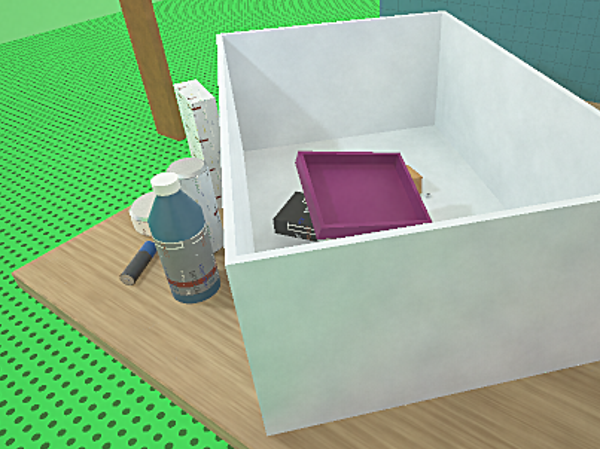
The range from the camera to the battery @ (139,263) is 0.71 m.
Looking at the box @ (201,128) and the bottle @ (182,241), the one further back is the box.
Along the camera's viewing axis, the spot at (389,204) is 0.65 m out.
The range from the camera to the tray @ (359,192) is 0.66 m.
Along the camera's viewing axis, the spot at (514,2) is 1.03 m out.
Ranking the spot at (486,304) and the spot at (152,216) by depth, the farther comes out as the spot at (152,216).
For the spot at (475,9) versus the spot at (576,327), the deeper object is the spot at (475,9).
